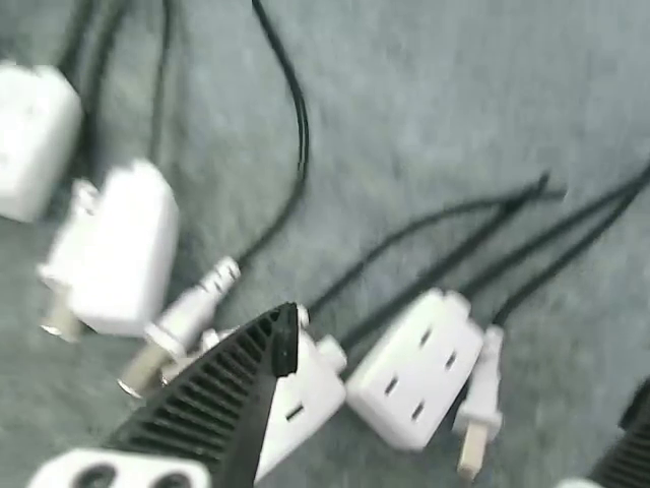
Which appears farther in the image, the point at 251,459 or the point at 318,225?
the point at 318,225

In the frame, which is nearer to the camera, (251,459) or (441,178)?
(251,459)

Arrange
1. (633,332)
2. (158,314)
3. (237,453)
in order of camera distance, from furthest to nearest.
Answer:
(633,332)
(158,314)
(237,453)

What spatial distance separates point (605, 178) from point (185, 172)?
19.0 cm

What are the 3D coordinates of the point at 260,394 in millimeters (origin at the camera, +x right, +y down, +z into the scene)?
(-16, 32, 98)

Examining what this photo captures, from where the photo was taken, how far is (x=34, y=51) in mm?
183

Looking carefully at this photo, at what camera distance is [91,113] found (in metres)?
0.180

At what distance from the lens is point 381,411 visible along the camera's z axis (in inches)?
5.83

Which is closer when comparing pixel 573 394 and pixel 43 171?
pixel 43 171

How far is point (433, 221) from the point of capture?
0.637ft

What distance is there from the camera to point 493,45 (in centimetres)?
22.7

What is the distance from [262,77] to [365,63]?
0.048 meters

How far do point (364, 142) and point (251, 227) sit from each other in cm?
6.2

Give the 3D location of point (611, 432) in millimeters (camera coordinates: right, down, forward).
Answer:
(110, 74, 182)

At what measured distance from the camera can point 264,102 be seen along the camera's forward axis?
19.5 cm

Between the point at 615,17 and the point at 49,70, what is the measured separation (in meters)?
0.280

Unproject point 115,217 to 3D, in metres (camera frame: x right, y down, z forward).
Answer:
(-0.069, -0.009, 0.144)

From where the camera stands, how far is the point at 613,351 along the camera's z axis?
0.192 meters

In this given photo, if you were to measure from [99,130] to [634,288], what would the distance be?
0.234 meters

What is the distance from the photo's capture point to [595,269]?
0.202 meters

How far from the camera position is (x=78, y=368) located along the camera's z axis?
0.155 metres

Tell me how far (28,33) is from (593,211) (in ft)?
0.832

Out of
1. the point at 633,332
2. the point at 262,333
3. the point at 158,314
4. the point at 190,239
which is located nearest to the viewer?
the point at 262,333
